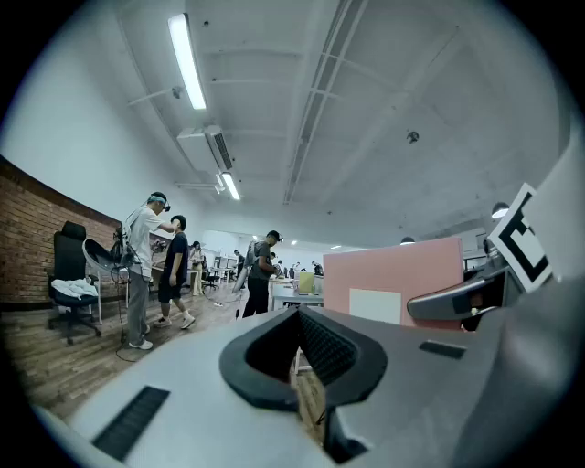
Between the point at (x=189, y=195) and the point at (x=318, y=211), the one that lies farther from the camera is the point at (x=318, y=211).
The depth at the point at (x=327, y=197) is 14.2 ft.
The point at (x=234, y=218) lies at roughly 14.7 ft from the camera.
